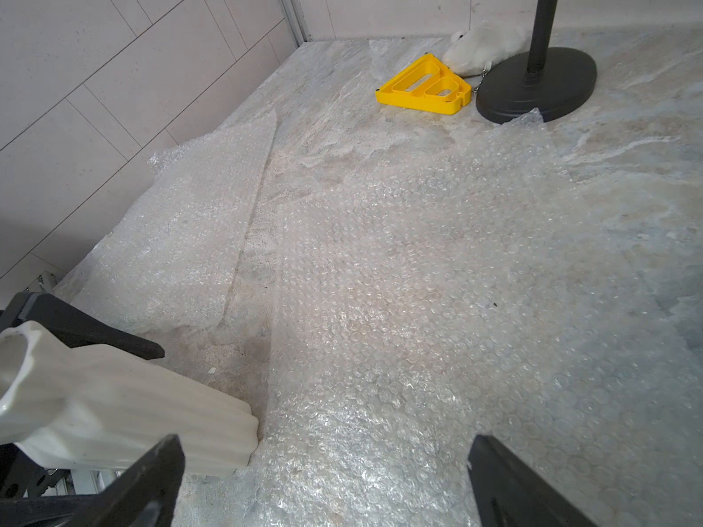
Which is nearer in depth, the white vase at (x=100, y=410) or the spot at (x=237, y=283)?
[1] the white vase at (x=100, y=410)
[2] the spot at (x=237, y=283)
[1]
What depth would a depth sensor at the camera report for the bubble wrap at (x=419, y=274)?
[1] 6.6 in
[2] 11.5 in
[2]
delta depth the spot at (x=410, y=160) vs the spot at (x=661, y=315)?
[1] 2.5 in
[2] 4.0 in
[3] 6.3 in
[3]
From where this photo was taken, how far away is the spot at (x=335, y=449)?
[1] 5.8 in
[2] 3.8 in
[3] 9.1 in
[3]
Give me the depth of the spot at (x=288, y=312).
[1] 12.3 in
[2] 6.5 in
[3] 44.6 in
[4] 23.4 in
[1]
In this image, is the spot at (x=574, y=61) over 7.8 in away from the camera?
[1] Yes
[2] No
[1]
